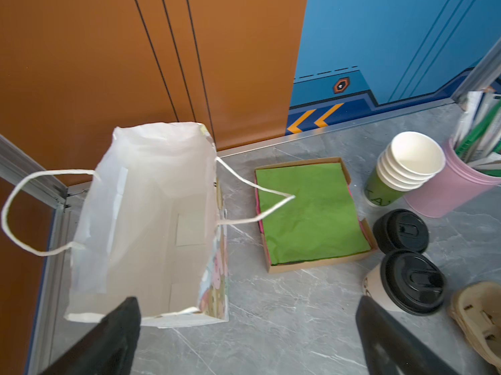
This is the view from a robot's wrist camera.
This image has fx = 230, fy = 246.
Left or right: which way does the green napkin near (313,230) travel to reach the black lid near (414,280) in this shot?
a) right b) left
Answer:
a
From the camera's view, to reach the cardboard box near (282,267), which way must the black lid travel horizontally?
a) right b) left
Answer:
b
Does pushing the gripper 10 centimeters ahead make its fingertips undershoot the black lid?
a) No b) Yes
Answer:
b
